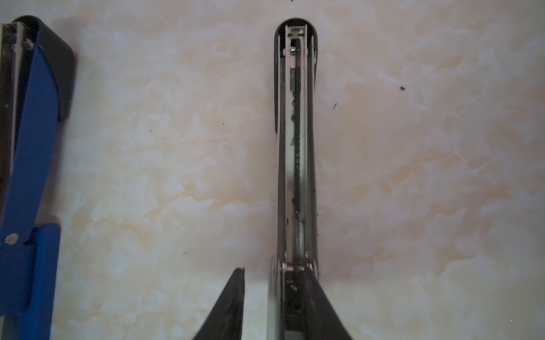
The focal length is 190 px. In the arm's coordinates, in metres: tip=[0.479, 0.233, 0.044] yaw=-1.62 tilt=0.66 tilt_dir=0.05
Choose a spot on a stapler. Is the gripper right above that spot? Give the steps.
Stapler: pixel (296, 46)
Where the gripper would land: (272, 263)
Offset right in the picture: about 0.018 m
Offset up in the picture: about 0.125 m
Picture right, in the arm's axes = (cos(yaw), sin(yaw)) = (cos(-1.62), sin(-1.62)) = (-0.049, -0.999)
Picture up, in the arm's axes = (-sin(yaw), cos(yaw)) = (0.999, -0.049)
Move = offset right * picture right + offset up * picture up = 0.018 * (-0.049, -0.999) + 0.125 * (0.999, -0.049) = (0.124, -0.024) m
New position = tip + move = (0.479, 0.233) + (0.124, -0.024) = (0.603, 0.209) m
Length of the move = sqrt(0.124^2 + (-0.024)^2) = 0.126 m
Lined up (within 0.02 m)? 0.126 >= 0.02, so no
